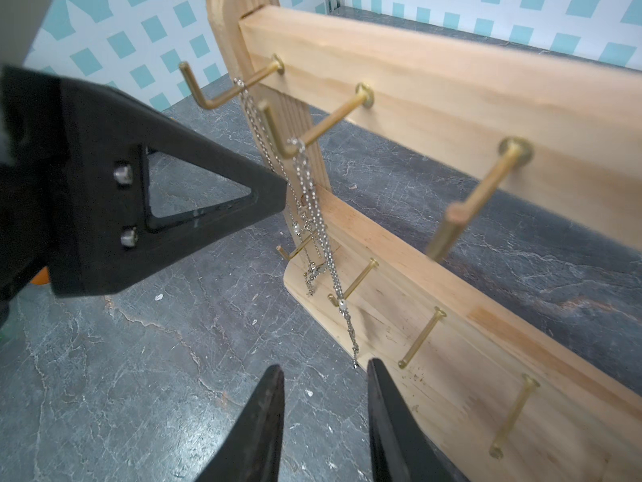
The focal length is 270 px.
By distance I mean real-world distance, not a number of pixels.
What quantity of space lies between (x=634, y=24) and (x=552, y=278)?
0.349 metres

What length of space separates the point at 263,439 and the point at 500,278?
214 mm

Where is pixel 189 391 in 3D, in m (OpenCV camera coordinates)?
(-0.103, 0.109, 0.215)

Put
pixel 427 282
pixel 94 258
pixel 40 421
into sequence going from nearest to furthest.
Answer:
1. pixel 94 258
2. pixel 427 282
3. pixel 40 421

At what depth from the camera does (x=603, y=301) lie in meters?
0.191

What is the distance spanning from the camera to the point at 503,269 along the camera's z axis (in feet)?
0.707

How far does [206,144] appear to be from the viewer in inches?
4.08

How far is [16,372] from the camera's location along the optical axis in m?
0.253

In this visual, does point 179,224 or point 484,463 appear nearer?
point 179,224

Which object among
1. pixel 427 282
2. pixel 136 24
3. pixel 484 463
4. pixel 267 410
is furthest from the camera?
pixel 136 24

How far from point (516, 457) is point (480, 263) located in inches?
4.73

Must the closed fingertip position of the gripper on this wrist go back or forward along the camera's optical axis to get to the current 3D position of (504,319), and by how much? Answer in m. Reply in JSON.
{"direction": "forward", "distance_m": 0.018}

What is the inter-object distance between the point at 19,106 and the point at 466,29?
0.590m

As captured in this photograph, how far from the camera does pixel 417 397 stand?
0.572ft

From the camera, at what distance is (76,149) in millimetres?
82

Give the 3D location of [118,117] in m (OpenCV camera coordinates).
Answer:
(-0.064, -0.037, 0.085)

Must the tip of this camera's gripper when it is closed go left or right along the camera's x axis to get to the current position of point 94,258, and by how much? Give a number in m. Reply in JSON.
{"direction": "left", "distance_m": 0.080}

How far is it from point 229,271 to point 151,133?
0.189 meters

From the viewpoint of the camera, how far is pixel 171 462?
192mm

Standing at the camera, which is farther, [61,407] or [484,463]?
[61,407]

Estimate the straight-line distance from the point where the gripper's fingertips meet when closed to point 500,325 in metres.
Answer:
0.078

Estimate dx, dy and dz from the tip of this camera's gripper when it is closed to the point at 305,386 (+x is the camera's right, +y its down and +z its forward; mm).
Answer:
(-13, 51, 104)

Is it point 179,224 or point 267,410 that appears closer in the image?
point 267,410

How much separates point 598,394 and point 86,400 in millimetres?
329

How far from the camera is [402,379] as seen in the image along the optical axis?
0.181 meters

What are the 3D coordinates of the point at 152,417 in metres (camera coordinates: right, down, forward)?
(-0.129, 0.125, 0.210)

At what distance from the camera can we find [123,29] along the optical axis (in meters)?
0.438
